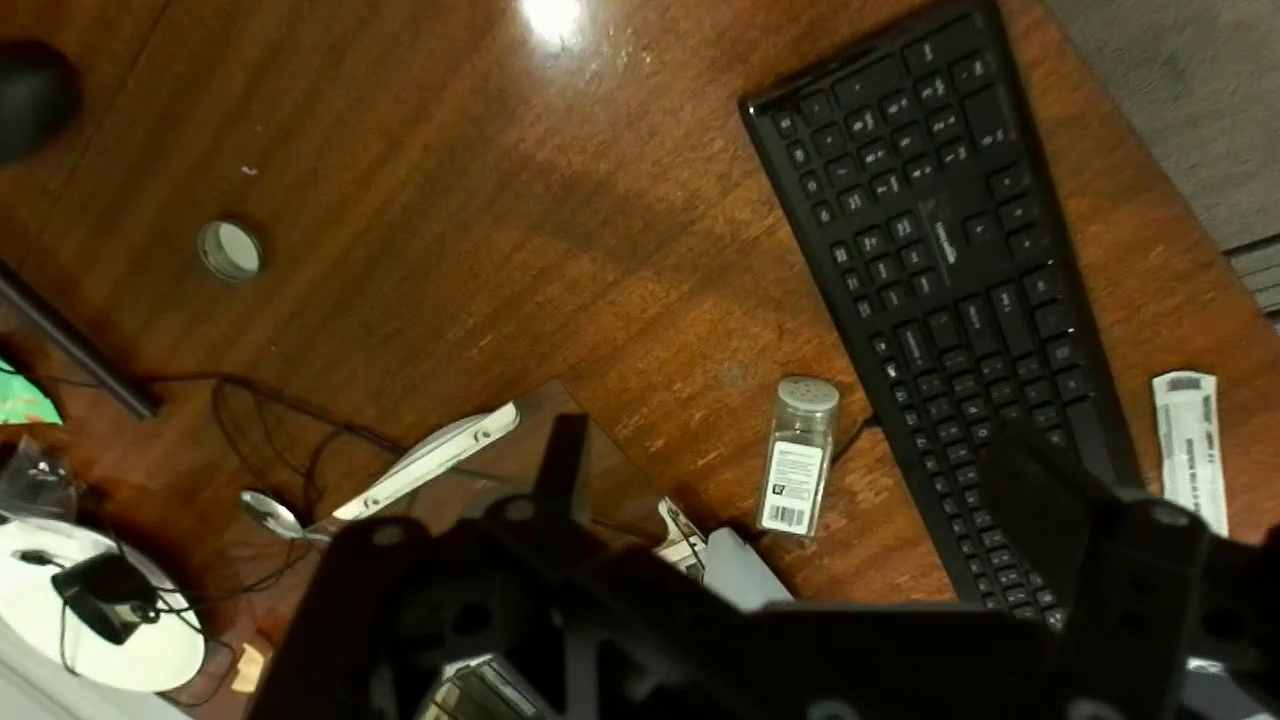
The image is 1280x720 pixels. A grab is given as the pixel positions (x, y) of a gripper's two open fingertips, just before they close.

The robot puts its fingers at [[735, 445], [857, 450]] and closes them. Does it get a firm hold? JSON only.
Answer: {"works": true}

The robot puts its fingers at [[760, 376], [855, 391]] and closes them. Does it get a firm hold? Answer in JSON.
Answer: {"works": false, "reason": "off_balance"}

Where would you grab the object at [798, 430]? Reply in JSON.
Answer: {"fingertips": [[749, 443], [840, 456]]}

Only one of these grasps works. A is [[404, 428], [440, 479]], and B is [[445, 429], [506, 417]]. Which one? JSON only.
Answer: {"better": "A", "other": "too_narrow"}

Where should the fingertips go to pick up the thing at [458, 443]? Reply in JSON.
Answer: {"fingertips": [[427, 413], [467, 465]]}

